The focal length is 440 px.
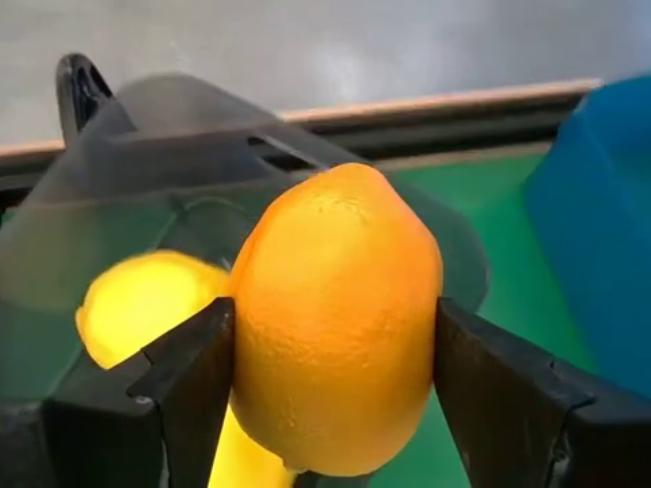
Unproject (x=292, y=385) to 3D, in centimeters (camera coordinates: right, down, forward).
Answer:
(-0.7, 3.1, 9.5)

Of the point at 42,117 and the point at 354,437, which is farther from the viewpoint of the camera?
the point at 42,117

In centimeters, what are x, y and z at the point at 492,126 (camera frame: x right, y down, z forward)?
(8.8, -6.2, 24.1)

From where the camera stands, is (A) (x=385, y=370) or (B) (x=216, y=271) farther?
(B) (x=216, y=271)

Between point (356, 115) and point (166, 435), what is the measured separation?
0.201 meters

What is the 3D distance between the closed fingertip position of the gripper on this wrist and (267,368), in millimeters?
22

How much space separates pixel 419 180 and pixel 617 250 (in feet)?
0.319

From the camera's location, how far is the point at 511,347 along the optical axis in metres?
0.081

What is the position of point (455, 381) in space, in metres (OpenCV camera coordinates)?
(0.026, 0.028, 0.092)

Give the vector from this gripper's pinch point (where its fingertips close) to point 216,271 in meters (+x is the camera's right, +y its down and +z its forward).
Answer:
(-0.045, -0.009, 0.062)

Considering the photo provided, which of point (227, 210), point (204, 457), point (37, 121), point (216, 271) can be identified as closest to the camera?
point (204, 457)

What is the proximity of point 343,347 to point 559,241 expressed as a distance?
0.166m

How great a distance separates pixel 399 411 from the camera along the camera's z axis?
0.099 meters

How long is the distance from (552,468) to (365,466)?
4.9 cm

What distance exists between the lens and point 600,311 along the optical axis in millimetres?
200

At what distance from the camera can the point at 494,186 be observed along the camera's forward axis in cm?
24.6

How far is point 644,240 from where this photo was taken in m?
0.167

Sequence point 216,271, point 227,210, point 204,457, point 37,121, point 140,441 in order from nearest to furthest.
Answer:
point 140,441 → point 204,457 → point 216,271 → point 227,210 → point 37,121

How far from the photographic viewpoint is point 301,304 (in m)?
0.094

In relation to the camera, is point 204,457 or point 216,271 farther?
point 216,271

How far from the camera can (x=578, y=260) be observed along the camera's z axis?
208mm

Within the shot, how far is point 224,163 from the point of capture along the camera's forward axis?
0.211m

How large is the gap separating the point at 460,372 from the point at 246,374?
1.78 inches

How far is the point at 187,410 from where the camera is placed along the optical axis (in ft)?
0.229

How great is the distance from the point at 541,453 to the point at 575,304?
0.173 metres

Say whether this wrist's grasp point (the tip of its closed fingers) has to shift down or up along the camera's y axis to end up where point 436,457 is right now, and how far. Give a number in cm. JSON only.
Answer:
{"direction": "down", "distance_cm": 7.6}

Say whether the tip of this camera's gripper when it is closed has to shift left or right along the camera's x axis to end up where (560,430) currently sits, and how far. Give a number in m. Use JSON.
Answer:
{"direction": "right", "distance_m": 0.031}
